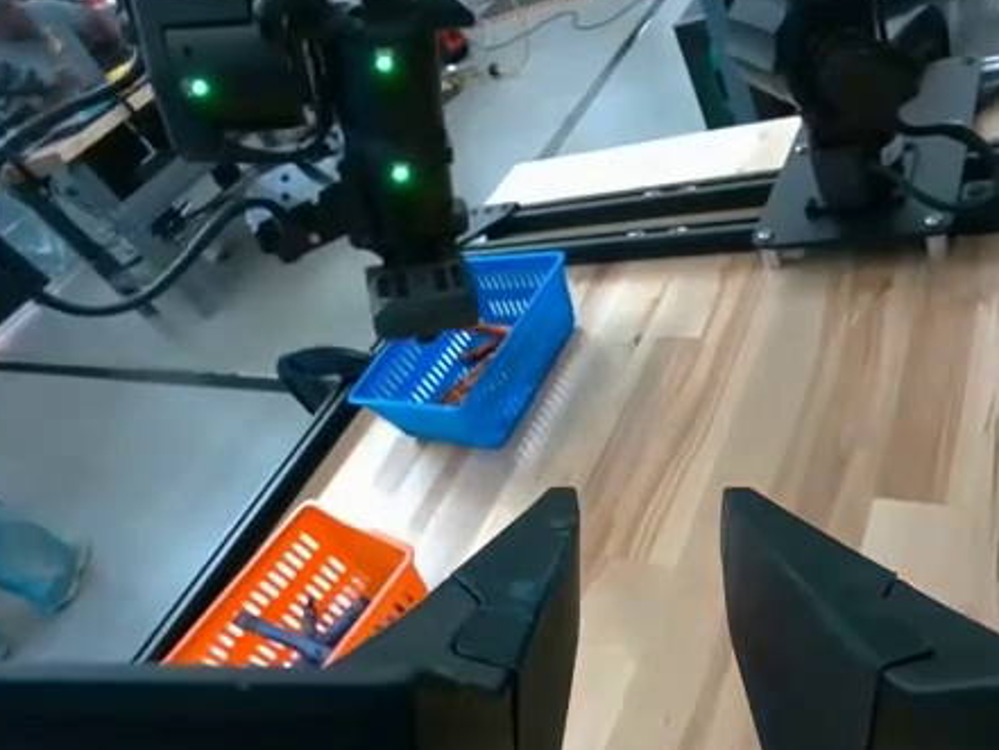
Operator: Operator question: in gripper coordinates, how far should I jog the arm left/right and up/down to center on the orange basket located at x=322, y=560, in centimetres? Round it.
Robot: left: 18; down: 19
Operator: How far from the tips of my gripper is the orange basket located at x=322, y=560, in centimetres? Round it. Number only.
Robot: 40
